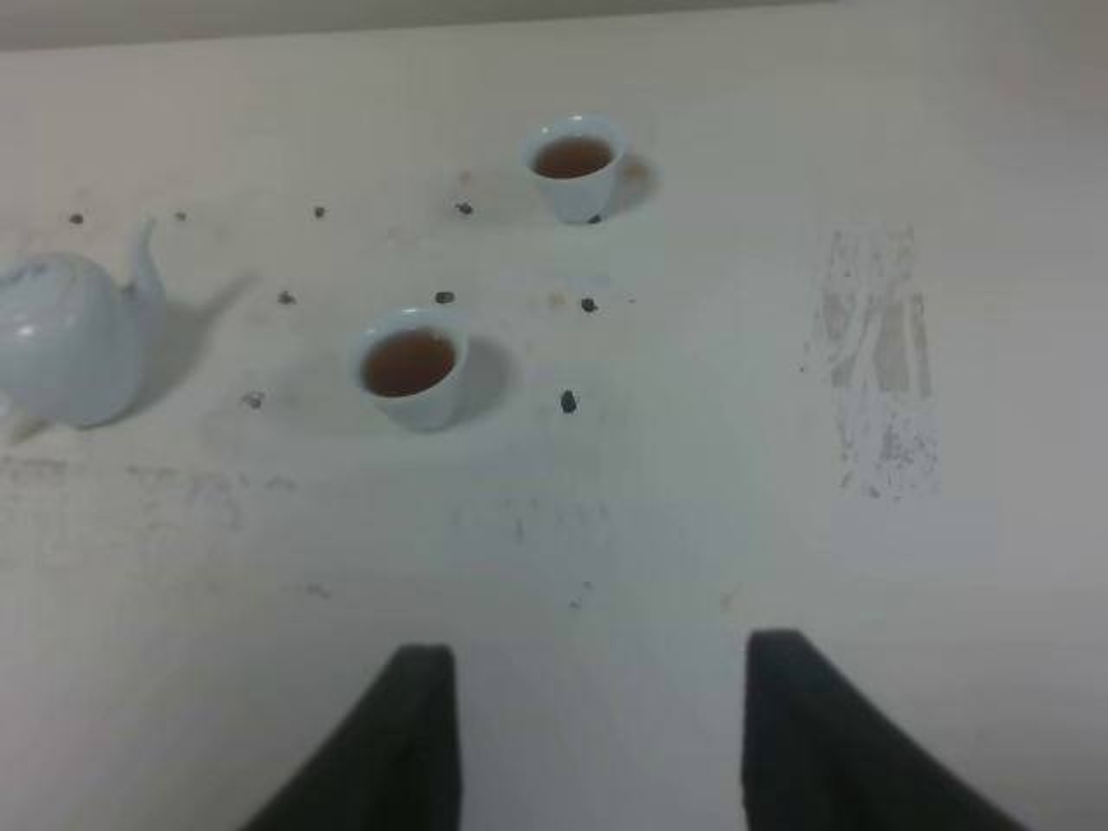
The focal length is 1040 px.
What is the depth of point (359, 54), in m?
0.73
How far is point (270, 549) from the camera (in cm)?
46.0
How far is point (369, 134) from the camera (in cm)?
66.5
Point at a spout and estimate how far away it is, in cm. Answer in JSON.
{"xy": [144, 293], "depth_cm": 58.3}
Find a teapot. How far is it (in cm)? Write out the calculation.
Pixel: (78, 333)
Edge pixels: (83, 257), (83, 426)
Apparent span = 426 - 257 = 169 px
Physical span: about 8.5 cm
Depth = focal length * physical span / apparent span = 1040 * 8.5 / 169 = 52.3 cm
